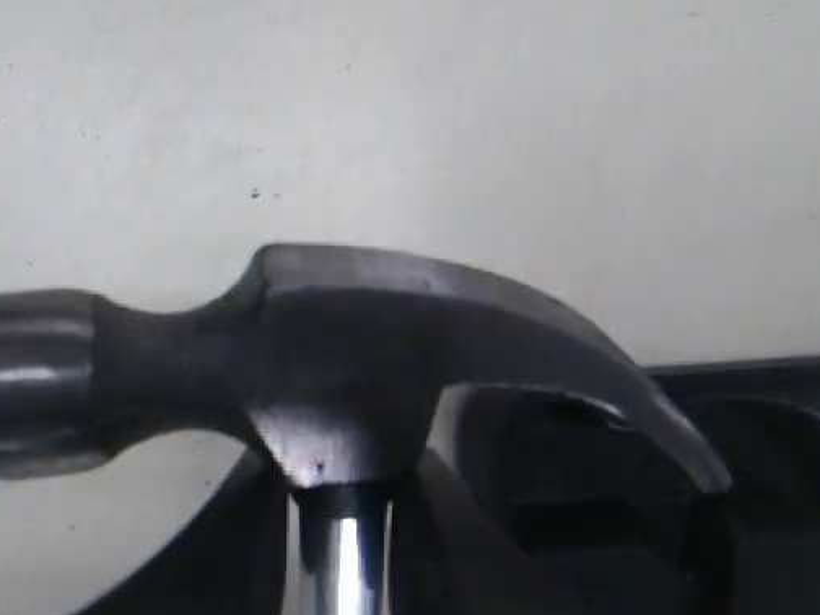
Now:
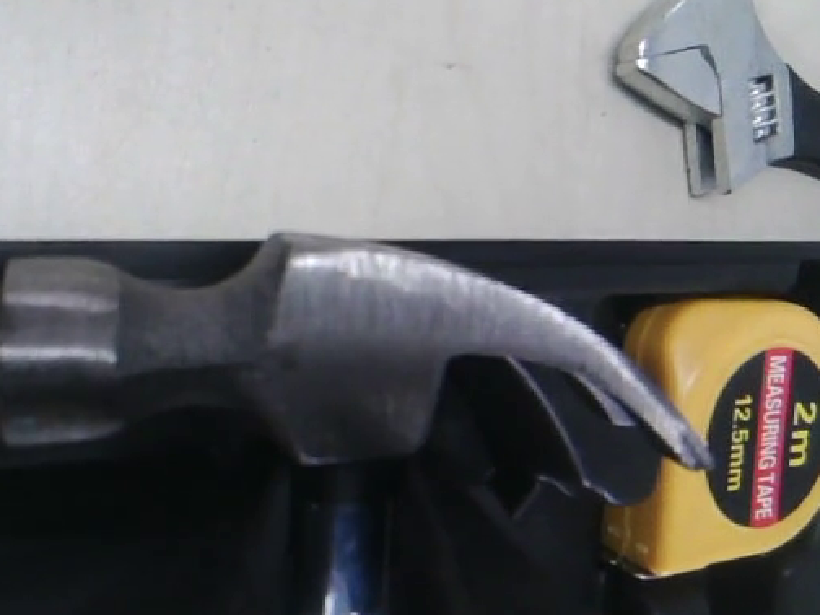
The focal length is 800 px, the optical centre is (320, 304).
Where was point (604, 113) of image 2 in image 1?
out of view
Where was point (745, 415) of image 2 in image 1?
out of view
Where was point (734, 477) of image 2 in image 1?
out of view
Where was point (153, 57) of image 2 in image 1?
[590, 252]
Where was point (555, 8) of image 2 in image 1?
out of view
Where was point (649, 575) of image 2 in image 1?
out of view
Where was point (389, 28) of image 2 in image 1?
[741, 210]
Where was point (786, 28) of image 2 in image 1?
out of view
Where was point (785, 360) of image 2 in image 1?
out of view
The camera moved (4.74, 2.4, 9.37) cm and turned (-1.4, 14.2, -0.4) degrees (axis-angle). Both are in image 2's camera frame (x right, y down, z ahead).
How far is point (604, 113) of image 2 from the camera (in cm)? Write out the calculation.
Same point in image 1: out of view, so can't triangulate
Depth ≈ 19.7 cm
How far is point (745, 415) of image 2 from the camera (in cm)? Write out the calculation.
Same point in image 1: out of view, so can't triangulate
Depth ≈ 16.5 cm
